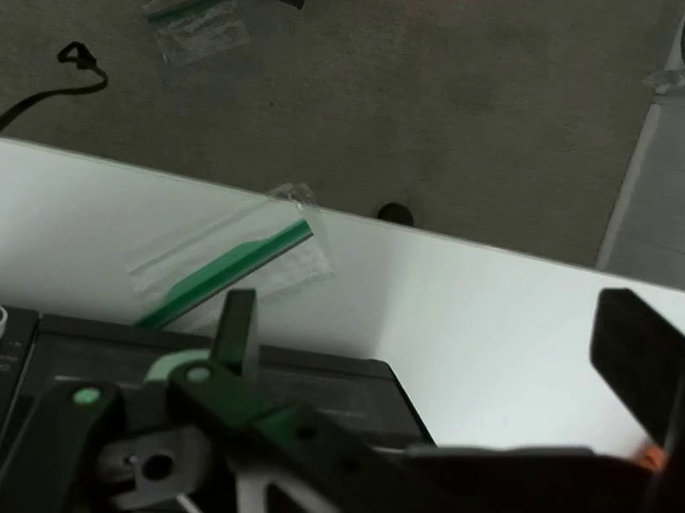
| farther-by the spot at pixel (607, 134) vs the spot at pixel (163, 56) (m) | 0.33 |
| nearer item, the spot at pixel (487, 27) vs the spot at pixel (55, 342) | spot at pixel (55, 342) |
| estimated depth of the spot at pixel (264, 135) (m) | 1.34 |
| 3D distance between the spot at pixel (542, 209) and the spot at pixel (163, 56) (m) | 0.97 |
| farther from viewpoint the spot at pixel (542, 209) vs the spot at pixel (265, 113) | spot at pixel (542, 209) |
